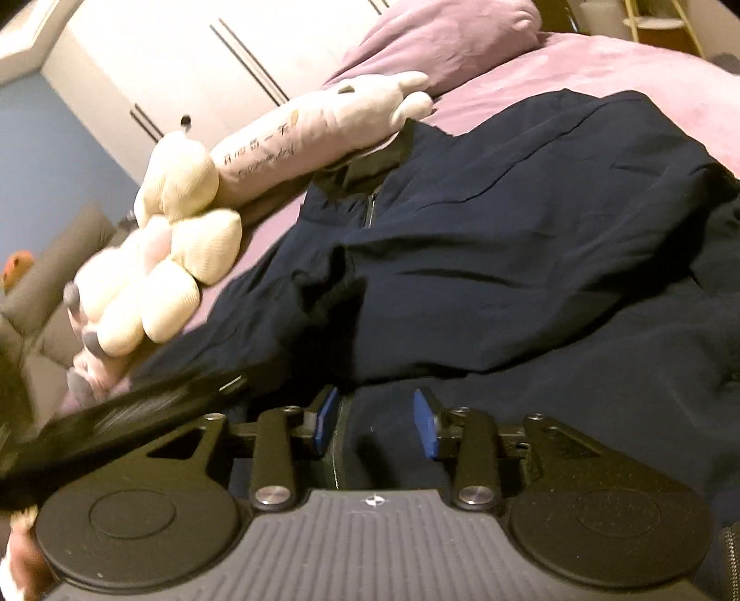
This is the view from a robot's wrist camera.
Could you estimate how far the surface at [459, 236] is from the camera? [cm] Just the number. 21.3
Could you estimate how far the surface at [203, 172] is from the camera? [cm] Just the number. 56.1
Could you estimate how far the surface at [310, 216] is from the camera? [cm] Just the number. 39.3
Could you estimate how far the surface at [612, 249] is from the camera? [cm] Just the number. 13.2
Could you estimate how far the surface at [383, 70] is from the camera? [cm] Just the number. 58.5
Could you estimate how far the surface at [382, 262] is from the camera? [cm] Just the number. 25.1
